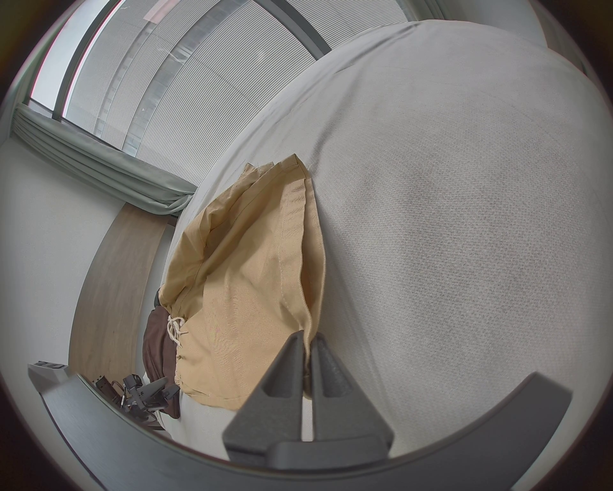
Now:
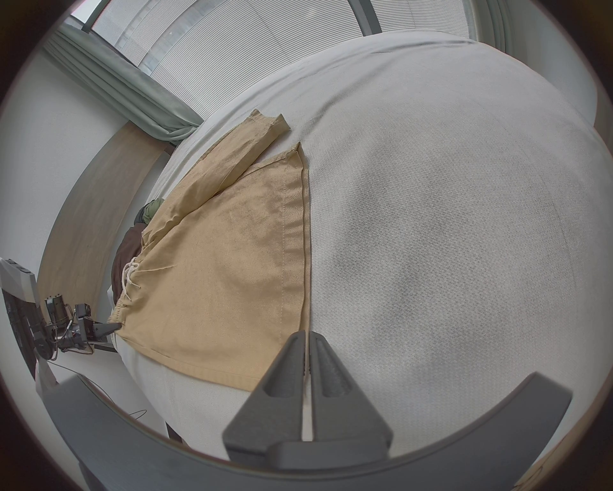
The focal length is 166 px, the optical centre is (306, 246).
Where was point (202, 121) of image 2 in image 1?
[196, 187]
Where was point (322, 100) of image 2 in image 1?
[311, 141]
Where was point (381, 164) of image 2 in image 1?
[421, 213]
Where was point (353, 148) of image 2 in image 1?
[376, 197]
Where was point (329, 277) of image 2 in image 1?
[402, 379]
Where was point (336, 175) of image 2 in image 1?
[369, 240]
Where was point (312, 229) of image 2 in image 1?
[363, 323]
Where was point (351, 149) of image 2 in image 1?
[373, 199]
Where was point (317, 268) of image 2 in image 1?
[384, 371]
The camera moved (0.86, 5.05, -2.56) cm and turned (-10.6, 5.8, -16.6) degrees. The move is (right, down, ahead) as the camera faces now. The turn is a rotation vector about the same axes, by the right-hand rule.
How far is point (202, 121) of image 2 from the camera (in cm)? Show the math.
In image 1: (196, 187)
Lens distortion: too large to triangulate
Depth by eye ≈ 94.0 cm
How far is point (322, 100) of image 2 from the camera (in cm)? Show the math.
In image 1: (311, 141)
Lens distortion: too large to triangulate
Depth by eye ≈ 21.3 cm
